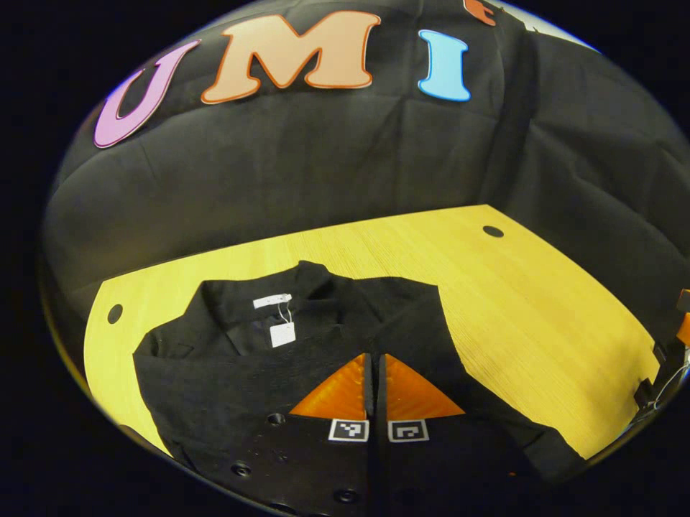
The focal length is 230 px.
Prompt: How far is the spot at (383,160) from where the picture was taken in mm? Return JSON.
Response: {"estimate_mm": 437}

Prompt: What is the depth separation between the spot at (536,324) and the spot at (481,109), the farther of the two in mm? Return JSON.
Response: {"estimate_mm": 171}

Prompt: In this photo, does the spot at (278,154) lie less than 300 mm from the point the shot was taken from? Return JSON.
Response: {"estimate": false}

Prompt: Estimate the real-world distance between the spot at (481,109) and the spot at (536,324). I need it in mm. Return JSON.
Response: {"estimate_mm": 591}

